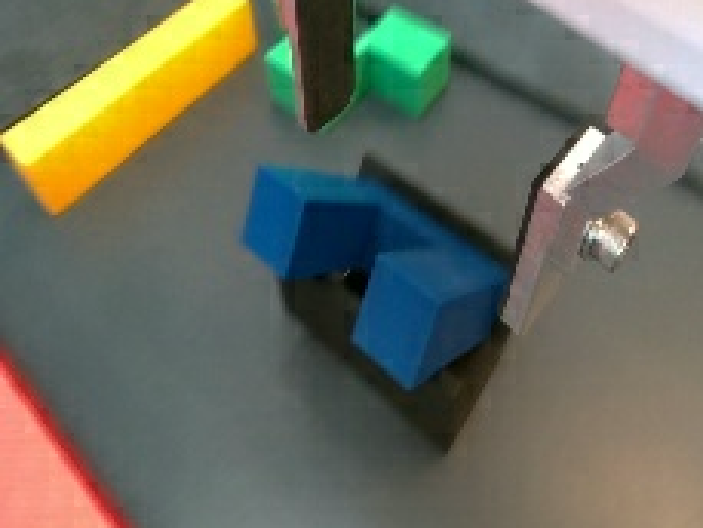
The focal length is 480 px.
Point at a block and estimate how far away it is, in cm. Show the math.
Location: (81, 136)
Edge pixels: (25, 177), (250, 17)
Apparent span = √((250 − 25)² + (177 − 17)²) = 276 px
Real span ≈ 19.9 cm
Depth = focal length × real span / apparent span = 480 × 19.9 / 276 = 34.6 cm
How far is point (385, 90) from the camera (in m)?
0.392
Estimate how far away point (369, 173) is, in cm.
30.8
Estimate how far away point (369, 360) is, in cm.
25.5
